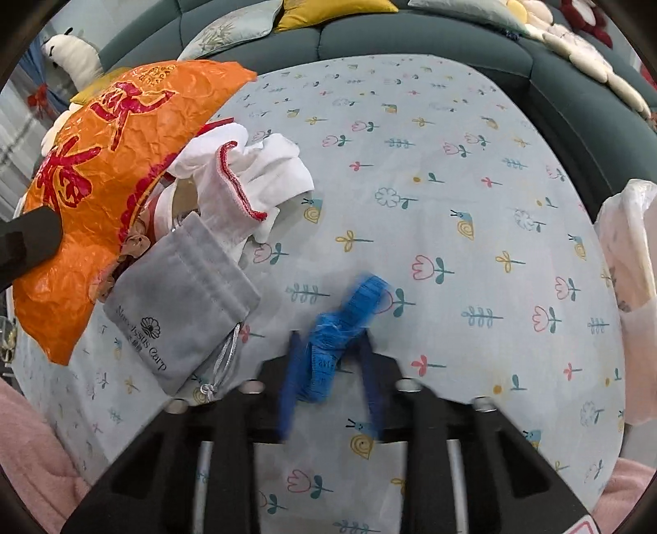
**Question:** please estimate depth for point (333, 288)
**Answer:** It's roughly 13.6 centimeters from the lens.

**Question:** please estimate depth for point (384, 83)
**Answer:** It's roughly 21.7 centimeters from the lens.

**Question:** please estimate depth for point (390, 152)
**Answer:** It's roughly 16.9 centimeters from the lens.

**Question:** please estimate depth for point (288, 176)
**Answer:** It's roughly 14.4 centimeters from the lens.

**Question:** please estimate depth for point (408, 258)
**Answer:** It's roughly 13.5 centimeters from the lens.

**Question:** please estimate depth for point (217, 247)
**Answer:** It's roughly 13.1 centimeters from the lens.

